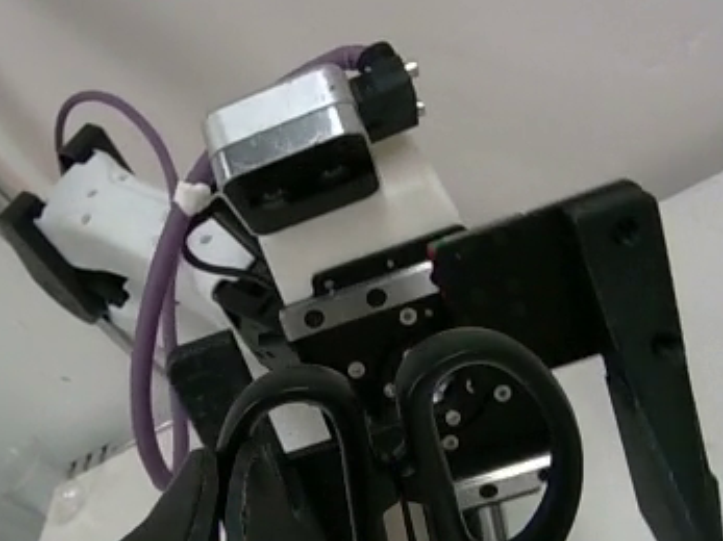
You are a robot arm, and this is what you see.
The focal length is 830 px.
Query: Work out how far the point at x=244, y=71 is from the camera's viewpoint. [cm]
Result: 77.4 cm
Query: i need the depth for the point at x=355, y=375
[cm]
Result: 26.4 cm
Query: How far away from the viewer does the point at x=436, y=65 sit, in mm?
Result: 776 mm
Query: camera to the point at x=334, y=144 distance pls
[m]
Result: 0.224 m
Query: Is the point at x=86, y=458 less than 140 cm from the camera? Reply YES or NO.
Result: YES
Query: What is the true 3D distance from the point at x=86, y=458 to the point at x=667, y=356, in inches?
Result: 38.1 in
